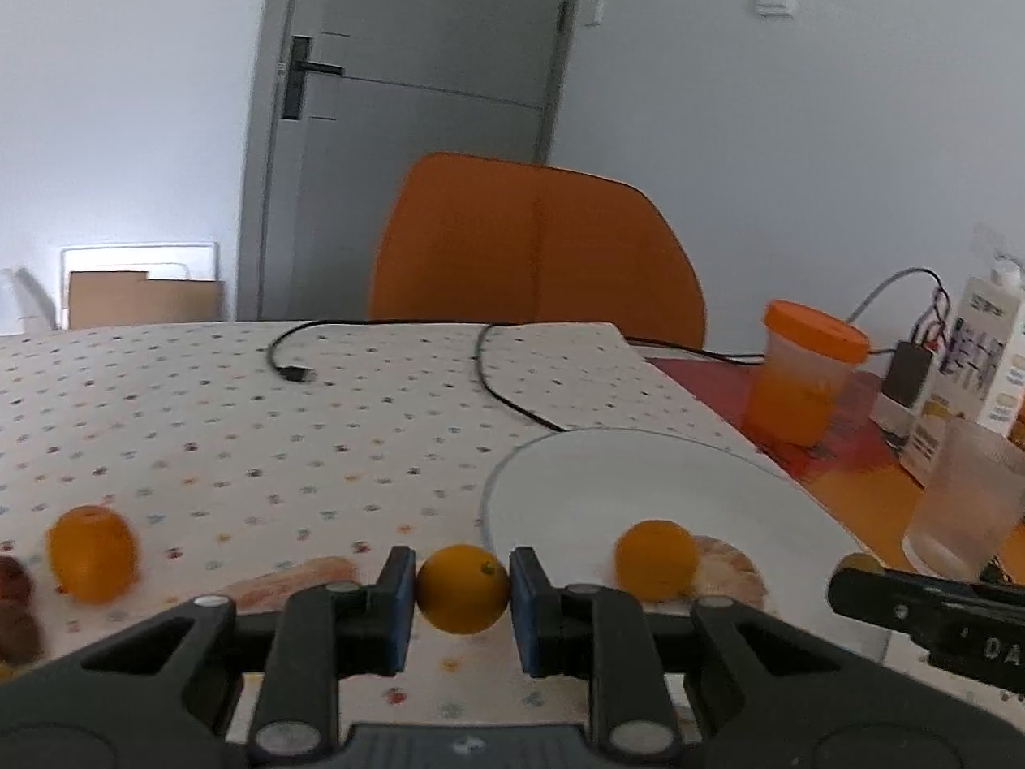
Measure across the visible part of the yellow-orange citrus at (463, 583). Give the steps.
True size ≈ 2.2 cm
Edge pixels: (463, 544), (463, 635)
Size in the image = 635 − 544 = 91 px
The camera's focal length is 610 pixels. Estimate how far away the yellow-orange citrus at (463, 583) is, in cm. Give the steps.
Depth = focal length × true size ÷ size in the image = 610 × 2.2 ÷ 91 = 14.7 cm
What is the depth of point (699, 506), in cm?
32.9
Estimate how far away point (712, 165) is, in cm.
109.5
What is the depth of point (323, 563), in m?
0.247
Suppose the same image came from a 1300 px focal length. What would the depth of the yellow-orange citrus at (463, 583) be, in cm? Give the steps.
Depth = focal length × true size ÷ size in the image = 1300 × 2.2 ÷ 91 = 31.4 cm
